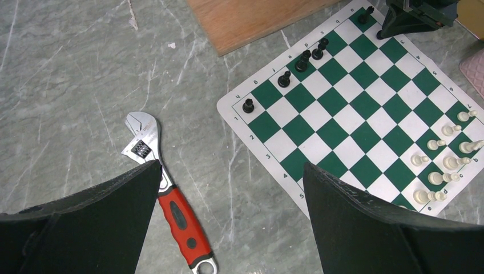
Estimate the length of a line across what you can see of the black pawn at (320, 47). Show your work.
Actual size: about 3.7 cm
Edge pixels: (315, 58), (325, 38)
Size in pixels = sqrt((325 - 315)^2 + (58 - 38)^2) = 22 px
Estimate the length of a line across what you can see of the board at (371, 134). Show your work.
Actual size: about 33.4 cm
Edge pixels: (293, 45), (438, 212)
Size in pixels = sqrt((438 - 293)^2 + (212 - 45)^2) = 221 px
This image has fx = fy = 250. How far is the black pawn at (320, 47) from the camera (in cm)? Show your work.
Distance from the camera = focal length * actual size / size in pixels = 250 * 3.7 / 22 = 42.0 cm
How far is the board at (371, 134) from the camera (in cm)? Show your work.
Distance from the camera = focal length * actual size / size in pixels = 250 * 33.4 / 221 = 37.8 cm
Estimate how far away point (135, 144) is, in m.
0.348
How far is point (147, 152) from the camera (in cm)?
34.8
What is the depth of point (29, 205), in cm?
33.7
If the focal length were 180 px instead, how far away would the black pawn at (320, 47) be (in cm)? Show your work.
Distance from the camera = focal length * actual size / size in pixels = 180 * 3.7 / 22 = 30.3 cm
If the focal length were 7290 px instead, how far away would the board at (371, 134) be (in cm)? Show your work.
Distance from the camera = focal length * actual size / size in pixels = 7290 * 33.4 / 221 = 1101.7 cm
